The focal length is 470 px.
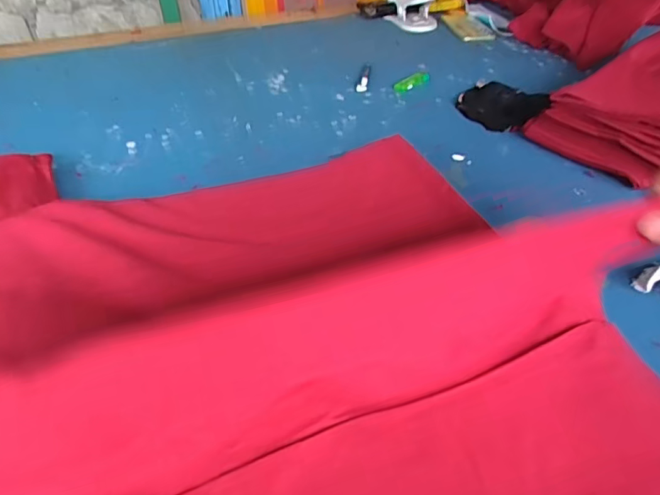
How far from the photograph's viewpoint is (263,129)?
0.716 m

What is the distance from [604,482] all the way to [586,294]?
0.487ft

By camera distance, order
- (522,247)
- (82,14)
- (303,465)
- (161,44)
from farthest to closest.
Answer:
(82,14) > (161,44) > (522,247) > (303,465)

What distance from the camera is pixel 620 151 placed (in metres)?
0.594

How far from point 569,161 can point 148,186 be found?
560mm

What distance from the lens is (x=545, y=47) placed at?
0.963 m

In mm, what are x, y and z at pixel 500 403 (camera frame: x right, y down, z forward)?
(126, 115, 348)

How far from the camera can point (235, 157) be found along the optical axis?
0.657 metres

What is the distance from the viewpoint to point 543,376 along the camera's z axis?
35.9 centimetres

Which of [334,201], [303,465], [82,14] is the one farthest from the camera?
[82,14]

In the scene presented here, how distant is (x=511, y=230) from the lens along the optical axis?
1.443ft

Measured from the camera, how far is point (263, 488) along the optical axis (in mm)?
294

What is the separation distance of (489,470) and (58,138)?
0.715 metres

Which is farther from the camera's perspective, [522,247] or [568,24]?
[568,24]

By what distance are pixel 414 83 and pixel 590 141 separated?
32.3 cm

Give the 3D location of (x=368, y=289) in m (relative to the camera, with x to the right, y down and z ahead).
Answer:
(0.035, 0.038, 0.427)

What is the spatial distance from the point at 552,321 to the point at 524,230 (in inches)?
3.38

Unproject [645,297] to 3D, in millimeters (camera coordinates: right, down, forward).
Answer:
(303, 48, 453)

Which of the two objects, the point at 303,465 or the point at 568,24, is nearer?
the point at 303,465

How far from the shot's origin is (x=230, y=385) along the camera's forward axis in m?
0.338

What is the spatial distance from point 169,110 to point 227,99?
9.8 cm

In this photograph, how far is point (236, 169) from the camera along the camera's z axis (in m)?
0.635
